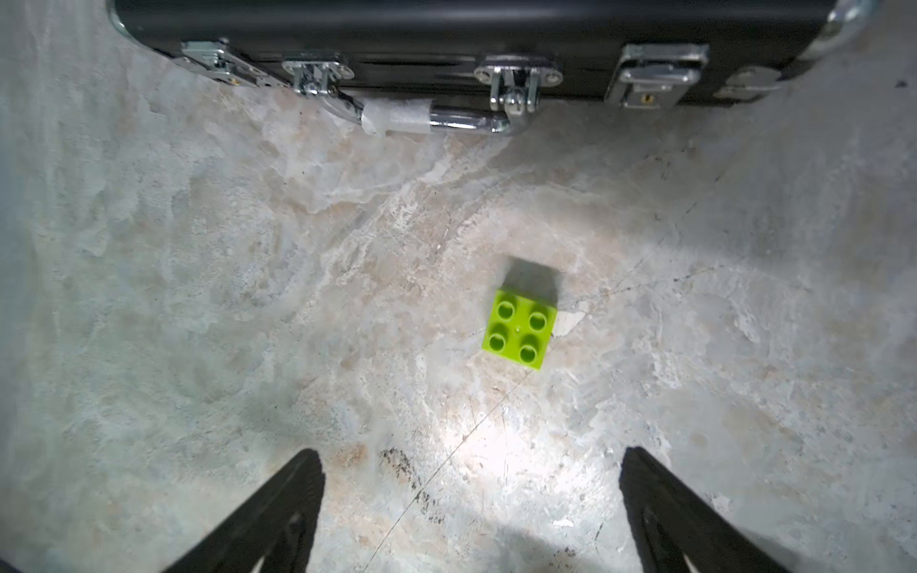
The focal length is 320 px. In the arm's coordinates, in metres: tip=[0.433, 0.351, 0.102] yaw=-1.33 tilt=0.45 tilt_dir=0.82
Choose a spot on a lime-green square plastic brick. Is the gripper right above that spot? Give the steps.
Lime-green square plastic brick: pixel (520, 323)
Where the gripper would land: (509, 362)
Gap right in the picture ~ 0.007 m
Gap up in the picture ~ 0.025 m
Picture right, in the arm's axes = (cos(yaw), sin(yaw)) = (cos(-1.33), sin(-1.33)) = (0.238, -0.971)
Picture up, in the arm's axes = (-sin(yaw), cos(yaw)) = (0.971, 0.238)
Move = gap right * picture right + gap up * picture up = 0.007 * (0.238, -0.971) + 0.025 * (0.971, 0.238) = (0.026, -0.001) m
New position = tip + move = (0.433, 0.351) + (0.026, -0.001) = (0.459, 0.350) m
Distance to move = sqrt(0.026**2 + (-0.001)**2) = 0.026 m
Lined up (within 0.02 m)? 0.026 >= 0.02, so no
